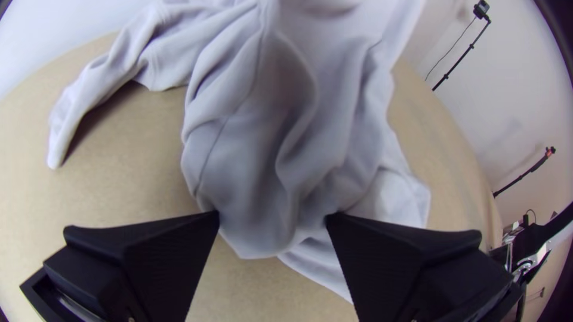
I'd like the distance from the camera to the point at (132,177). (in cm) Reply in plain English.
Measured from the camera, the point at (132,177) is 12.6 centimetres away.
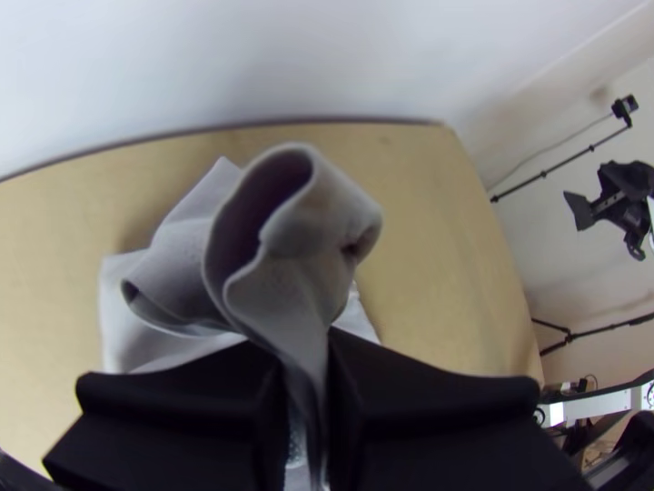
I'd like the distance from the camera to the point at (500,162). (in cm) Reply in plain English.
Measured from the camera, the point at (500,162) is 145.0 centimetres away.
